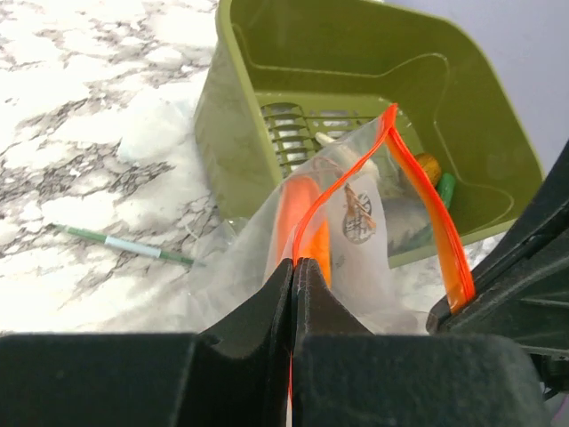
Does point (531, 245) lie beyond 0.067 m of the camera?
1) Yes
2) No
1
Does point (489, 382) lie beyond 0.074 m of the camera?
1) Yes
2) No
2
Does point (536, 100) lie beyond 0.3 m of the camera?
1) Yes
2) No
1
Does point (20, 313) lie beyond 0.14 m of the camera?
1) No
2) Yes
2
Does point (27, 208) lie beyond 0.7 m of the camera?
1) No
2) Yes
1
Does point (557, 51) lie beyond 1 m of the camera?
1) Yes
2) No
2
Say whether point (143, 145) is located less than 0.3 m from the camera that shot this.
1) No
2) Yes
1
